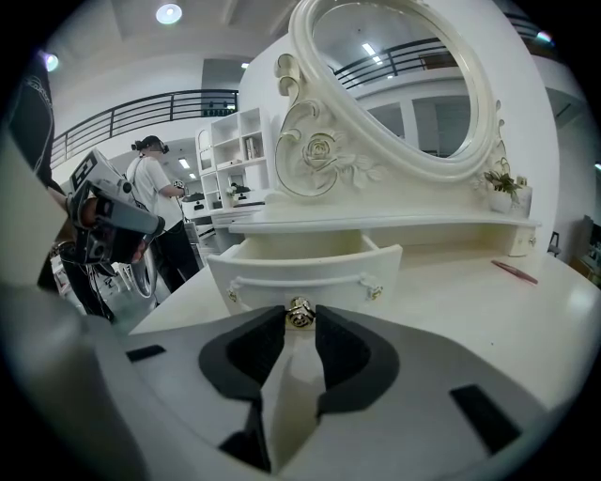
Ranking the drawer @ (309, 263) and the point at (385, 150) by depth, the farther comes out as the point at (385, 150).
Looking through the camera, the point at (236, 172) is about 1737 mm away.
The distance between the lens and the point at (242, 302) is 121 mm.
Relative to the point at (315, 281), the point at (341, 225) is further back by 32 mm.
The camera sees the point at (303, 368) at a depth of 87 mm.
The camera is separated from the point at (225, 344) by 52 mm.
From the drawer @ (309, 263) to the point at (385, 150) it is 245 mm.
